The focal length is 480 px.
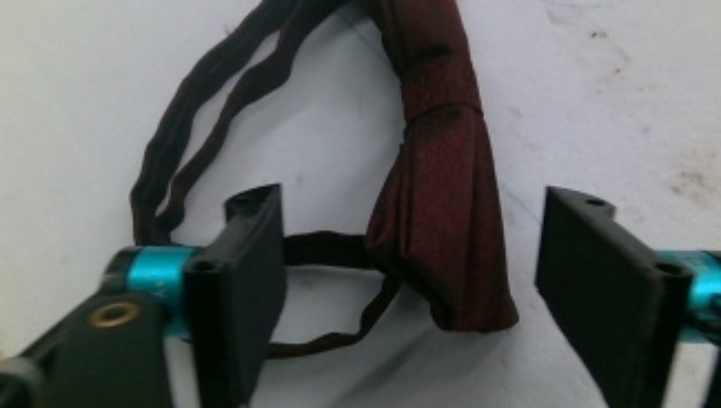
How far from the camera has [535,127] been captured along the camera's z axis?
5.62 inches

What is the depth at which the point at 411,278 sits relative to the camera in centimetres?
9.6

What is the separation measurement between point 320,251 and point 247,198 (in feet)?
0.140

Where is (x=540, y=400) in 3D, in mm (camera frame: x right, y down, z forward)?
(44, 48, 118)

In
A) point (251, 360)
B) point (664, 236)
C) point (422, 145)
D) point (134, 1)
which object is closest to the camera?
point (251, 360)

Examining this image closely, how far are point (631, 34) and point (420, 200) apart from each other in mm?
107

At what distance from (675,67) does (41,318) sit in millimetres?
200

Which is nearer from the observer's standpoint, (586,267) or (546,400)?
(586,267)

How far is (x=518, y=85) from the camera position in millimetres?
148

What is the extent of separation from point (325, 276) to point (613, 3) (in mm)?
130

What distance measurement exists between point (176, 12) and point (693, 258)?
164 millimetres

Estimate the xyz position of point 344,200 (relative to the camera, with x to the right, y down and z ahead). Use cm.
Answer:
(-0.4, -0.1, 13.8)

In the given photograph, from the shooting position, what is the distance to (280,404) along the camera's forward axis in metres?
0.121

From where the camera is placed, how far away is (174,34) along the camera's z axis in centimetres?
16.1

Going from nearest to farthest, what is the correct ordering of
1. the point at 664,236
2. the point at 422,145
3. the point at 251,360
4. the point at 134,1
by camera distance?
1. the point at 251,360
2. the point at 422,145
3. the point at 664,236
4. the point at 134,1

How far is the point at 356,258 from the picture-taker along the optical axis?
130mm

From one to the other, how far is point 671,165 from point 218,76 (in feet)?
0.456

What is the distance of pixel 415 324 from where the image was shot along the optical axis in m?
0.125

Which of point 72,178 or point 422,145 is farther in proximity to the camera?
point 72,178

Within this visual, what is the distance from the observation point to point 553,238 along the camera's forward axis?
0.305 feet

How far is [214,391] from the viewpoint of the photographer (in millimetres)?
71

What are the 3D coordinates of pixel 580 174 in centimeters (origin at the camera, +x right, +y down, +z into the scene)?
(6.3, -0.9, 13.7)

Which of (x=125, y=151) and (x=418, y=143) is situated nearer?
(x=418, y=143)
